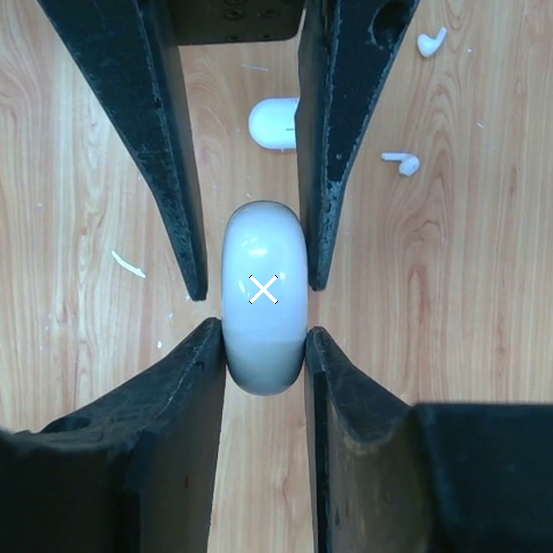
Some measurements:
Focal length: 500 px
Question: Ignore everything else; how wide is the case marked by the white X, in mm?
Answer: That'd be about 22 millimeters.

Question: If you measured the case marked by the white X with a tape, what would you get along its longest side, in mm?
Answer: 51 millimeters, roughly.

